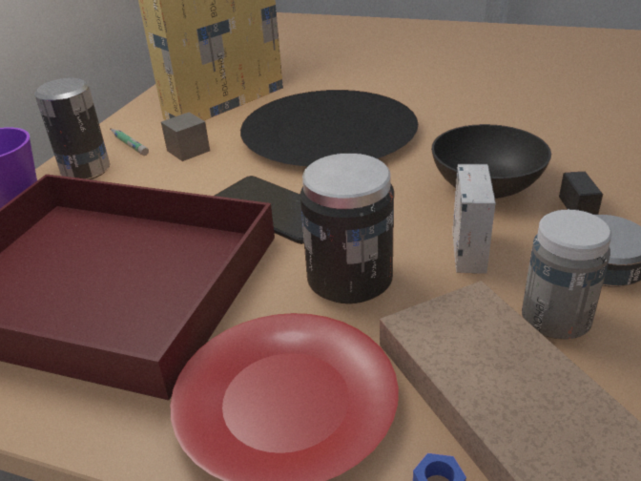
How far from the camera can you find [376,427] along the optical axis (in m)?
0.489

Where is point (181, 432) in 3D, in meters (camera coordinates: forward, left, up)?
(0.493, 0.107, -0.148)

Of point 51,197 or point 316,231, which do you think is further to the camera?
point 51,197

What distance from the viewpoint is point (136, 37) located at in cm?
135.1

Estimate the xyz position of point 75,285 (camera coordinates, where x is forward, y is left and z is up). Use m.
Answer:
(0.671, 0.256, -0.047)

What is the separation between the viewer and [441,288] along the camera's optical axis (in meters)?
0.641

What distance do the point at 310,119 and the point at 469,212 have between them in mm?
423

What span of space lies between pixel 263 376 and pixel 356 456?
12.0cm

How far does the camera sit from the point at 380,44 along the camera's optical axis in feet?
4.115

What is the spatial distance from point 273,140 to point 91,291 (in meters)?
0.361

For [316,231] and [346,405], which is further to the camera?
[316,231]

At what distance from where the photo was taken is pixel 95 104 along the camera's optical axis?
125.9cm

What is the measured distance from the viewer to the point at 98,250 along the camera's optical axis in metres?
0.722

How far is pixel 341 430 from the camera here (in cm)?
49.8

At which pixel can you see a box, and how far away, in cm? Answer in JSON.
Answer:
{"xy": [473, 219], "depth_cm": 62.0}

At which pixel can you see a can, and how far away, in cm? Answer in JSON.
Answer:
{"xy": [72, 128], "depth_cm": 81.6}

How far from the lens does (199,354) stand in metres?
0.561

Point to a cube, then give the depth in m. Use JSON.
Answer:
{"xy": [185, 136], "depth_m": 0.880}

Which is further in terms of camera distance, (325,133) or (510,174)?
(325,133)

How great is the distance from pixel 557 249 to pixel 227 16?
64.6 cm
